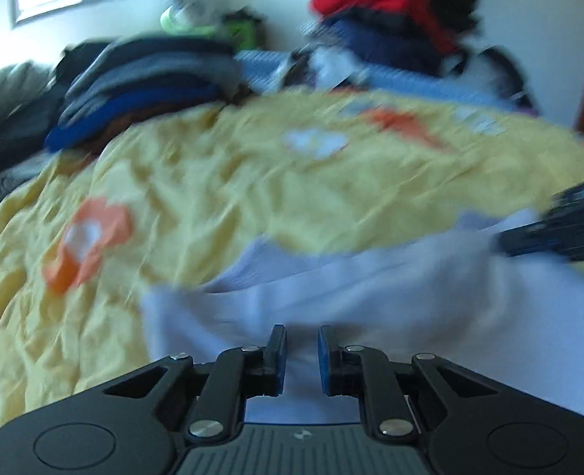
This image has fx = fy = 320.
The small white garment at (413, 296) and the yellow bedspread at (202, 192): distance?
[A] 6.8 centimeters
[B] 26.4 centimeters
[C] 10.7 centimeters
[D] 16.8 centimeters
[D]
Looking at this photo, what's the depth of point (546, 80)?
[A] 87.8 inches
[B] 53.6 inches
[B]
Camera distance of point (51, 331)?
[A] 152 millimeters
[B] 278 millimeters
[A]
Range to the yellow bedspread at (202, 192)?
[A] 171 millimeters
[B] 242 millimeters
[B]
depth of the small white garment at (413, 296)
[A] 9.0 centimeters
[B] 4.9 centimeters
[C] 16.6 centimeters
[C]
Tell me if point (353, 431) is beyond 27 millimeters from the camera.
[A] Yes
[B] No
[A]
